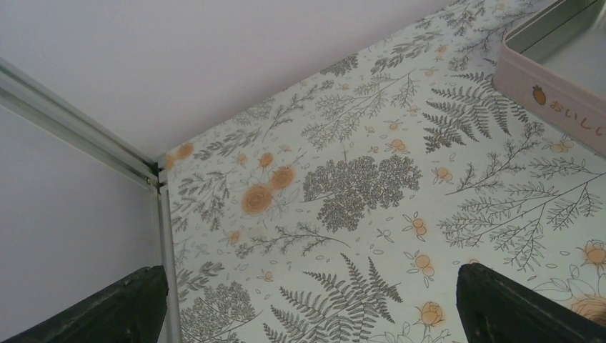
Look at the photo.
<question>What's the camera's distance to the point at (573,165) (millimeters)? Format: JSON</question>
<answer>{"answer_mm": 281}</answer>
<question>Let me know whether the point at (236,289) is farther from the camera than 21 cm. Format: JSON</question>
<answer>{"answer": true}</answer>
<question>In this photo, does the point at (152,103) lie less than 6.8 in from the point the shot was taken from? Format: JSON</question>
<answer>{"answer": false}</answer>
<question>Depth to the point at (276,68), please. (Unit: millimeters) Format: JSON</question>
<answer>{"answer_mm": 440}</answer>
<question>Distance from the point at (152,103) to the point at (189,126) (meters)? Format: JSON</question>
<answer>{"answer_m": 0.064}</answer>
